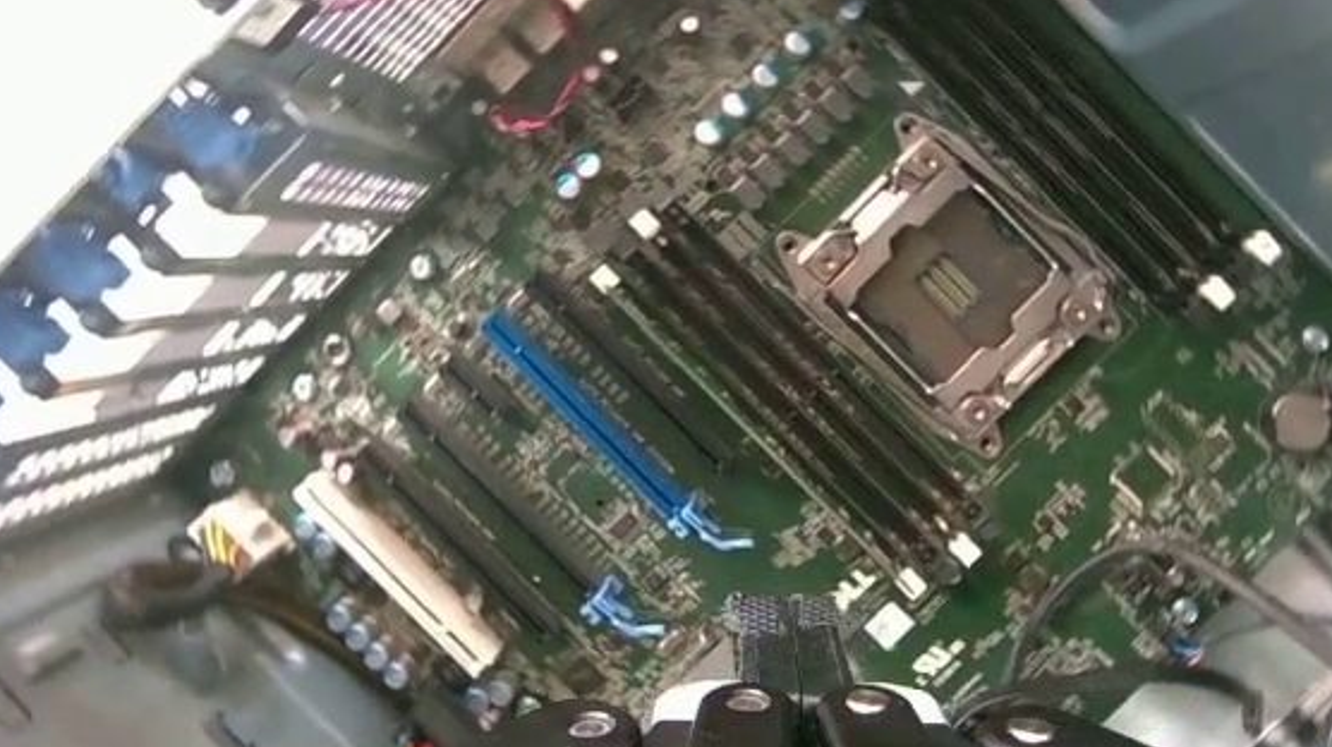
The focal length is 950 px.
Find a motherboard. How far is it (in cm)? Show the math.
Pixel: (818, 281)
Opposite edges: (408, 691), (1111, 62)
Span in the image = √((1111 − 408)² + (691 − 62)²) = 943 px
Real span ≈ 32.2 cm
Distance = focal length × real span / span in the image = 950 × 32.2 / 943 = 32.4 cm
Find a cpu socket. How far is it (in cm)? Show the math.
Pixel: (945, 278)
Opposite edges: (865, 193), (1043, 371)
Span in the image = √((1043 − 865)² + (371 − 193)²) = 252 px
Real span ≈ 8.3 cm
Distance = focal length × real span / span in the image = 950 × 8.3 / 252 = 31.3 cm
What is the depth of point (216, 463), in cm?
32.6
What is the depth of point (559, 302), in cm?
31.1
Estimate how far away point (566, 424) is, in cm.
32.3
